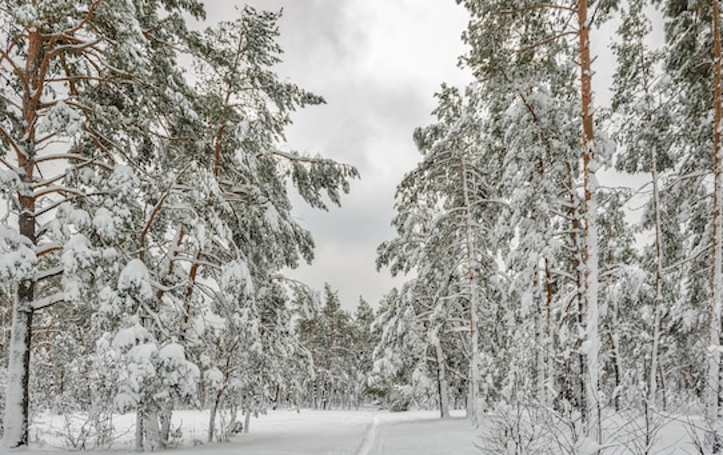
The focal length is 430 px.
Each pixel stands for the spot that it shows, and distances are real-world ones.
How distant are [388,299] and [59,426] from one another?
23.7 m

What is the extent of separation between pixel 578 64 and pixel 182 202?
8.54 metres

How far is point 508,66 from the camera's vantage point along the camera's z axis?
8.73 m

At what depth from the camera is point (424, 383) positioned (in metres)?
18.9

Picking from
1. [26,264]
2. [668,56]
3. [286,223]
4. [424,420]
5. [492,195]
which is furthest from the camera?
[424,420]

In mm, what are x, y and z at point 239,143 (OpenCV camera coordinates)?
(-2860, -1970, 10210)

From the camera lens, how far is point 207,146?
938 centimetres

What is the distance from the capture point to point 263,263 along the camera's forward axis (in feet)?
42.9

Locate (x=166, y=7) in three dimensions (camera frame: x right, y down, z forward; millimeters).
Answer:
(-4539, -5115, 10147)

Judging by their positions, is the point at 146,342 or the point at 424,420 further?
the point at 424,420

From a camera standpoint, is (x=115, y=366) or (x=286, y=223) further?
(x=286, y=223)

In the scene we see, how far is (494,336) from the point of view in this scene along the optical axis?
18159mm

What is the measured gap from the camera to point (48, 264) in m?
22.1

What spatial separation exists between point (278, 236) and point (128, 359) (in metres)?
5.39

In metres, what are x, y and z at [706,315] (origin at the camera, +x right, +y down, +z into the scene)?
(9.71, 2.48, 12.09)

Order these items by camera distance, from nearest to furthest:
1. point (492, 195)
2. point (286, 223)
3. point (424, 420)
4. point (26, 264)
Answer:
point (26, 264), point (286, 223), point (492, 195), point (424, 420)

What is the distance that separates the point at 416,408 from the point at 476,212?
27229 mm

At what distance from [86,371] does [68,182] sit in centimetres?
955

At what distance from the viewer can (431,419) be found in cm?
2128

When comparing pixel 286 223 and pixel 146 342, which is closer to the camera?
pixel 146 342

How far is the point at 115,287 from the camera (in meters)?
8.54

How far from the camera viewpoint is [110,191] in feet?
27.4

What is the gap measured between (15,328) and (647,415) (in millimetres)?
11174
